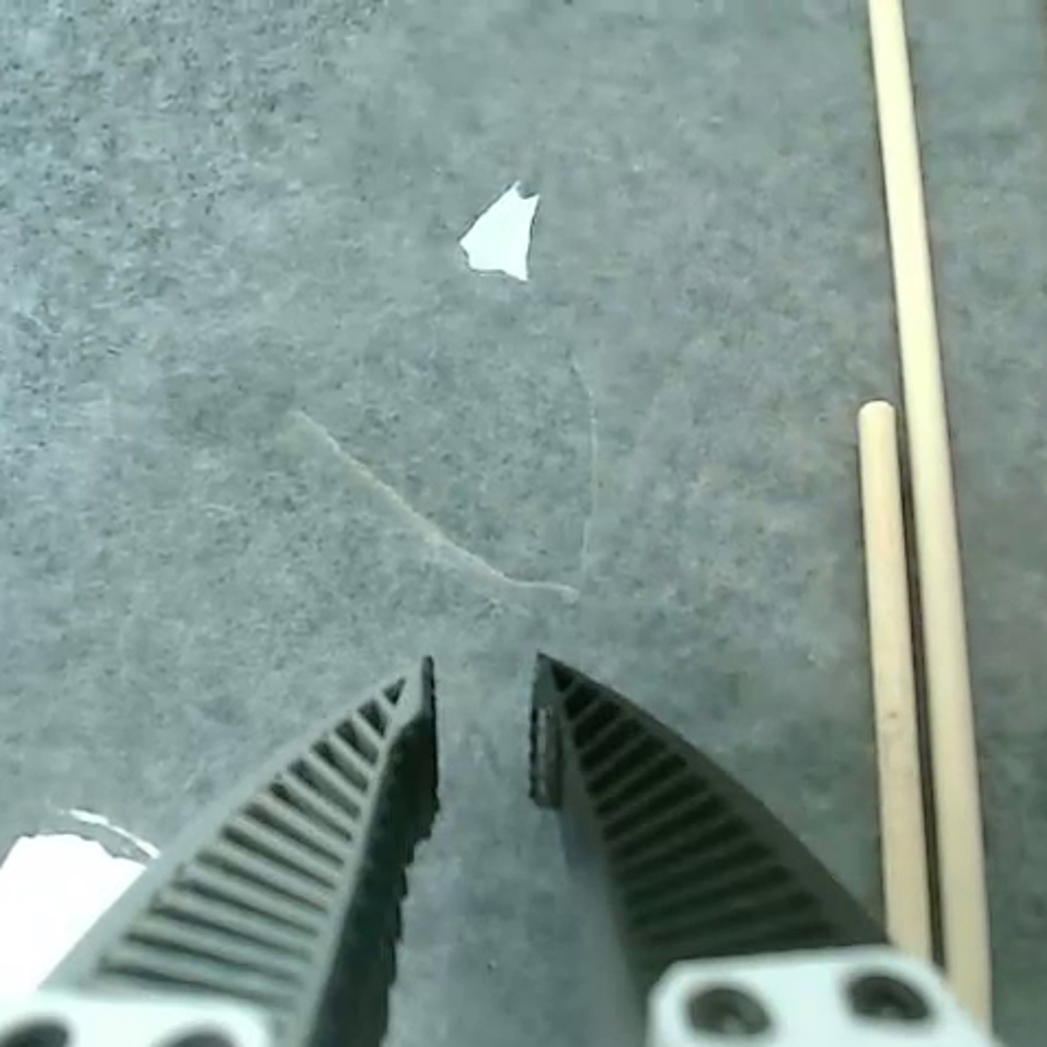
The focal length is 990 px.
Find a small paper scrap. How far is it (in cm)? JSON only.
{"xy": [500, 228], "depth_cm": 17.9}
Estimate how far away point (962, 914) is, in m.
0.140
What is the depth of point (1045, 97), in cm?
18.2
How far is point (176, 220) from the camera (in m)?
0.182
